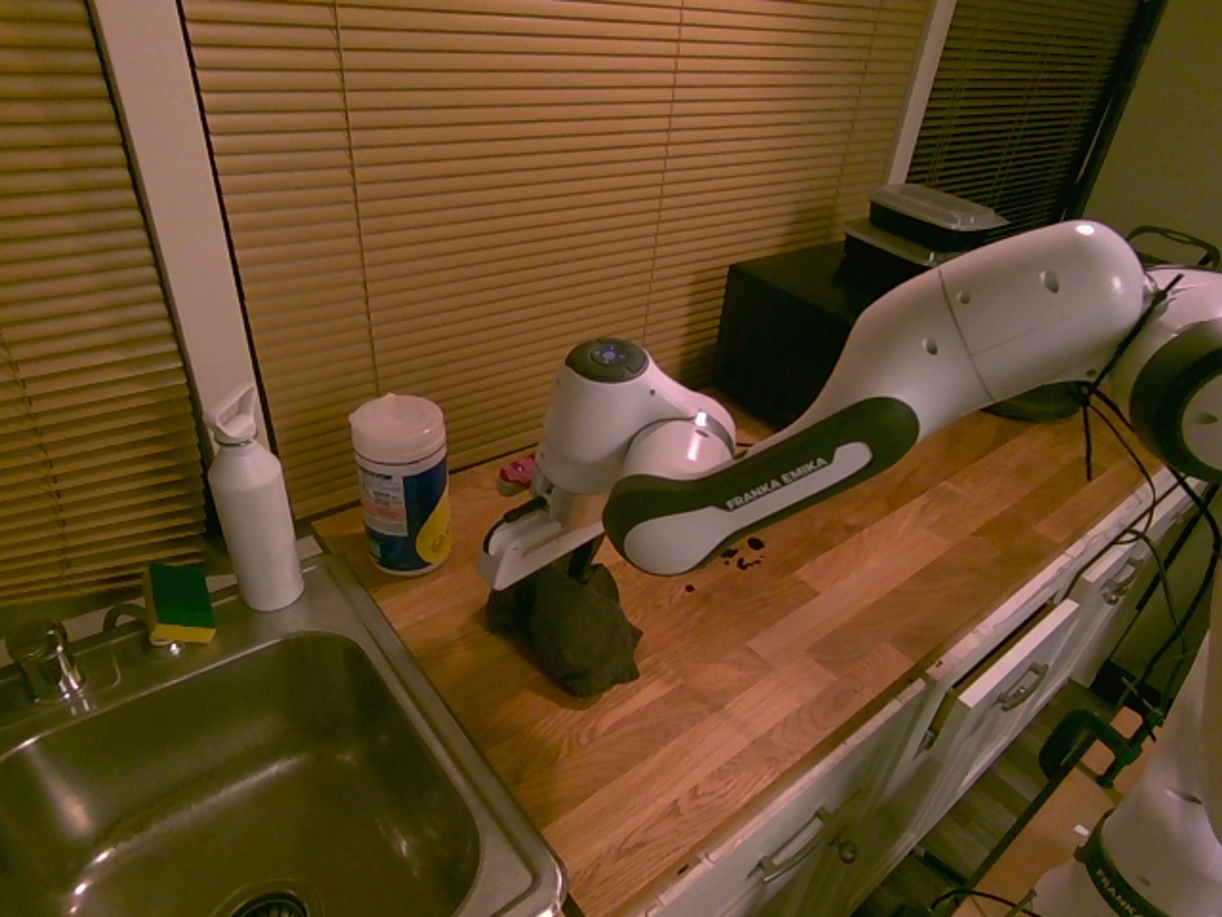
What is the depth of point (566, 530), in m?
0.782
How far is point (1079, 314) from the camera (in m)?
0.491
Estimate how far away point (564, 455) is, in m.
0.688
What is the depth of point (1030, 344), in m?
0.507
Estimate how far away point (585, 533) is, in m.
0.813
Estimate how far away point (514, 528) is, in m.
0.727
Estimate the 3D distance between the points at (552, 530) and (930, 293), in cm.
40.4
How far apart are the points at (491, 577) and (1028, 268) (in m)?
0.526
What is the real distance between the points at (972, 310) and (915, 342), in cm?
4.1
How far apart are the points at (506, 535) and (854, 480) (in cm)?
32.8
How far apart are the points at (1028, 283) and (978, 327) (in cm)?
3.9
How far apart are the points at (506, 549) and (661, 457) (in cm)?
18.9
